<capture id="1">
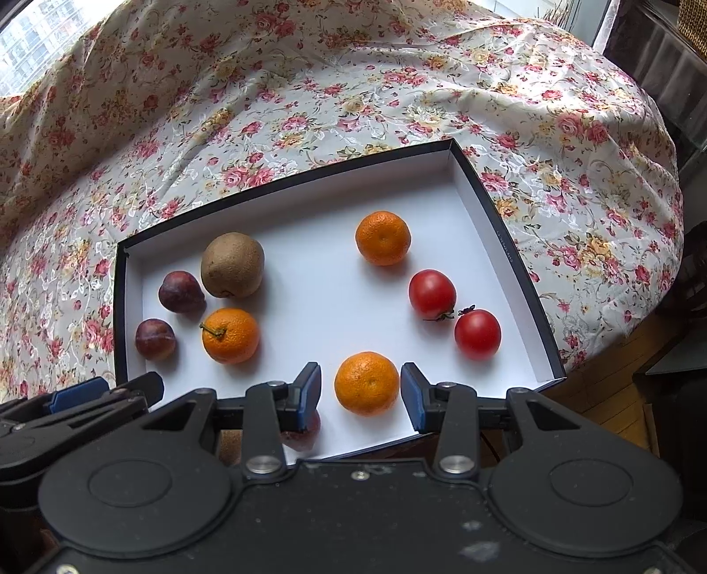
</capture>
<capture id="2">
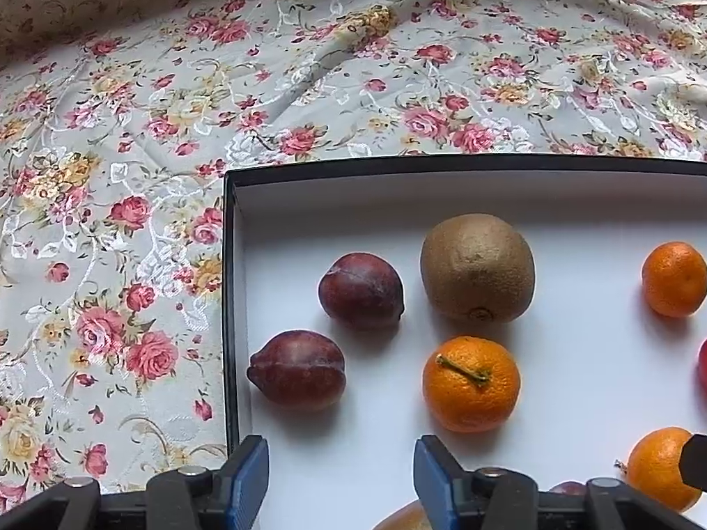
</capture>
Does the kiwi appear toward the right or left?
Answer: Right
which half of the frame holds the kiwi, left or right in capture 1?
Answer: Left
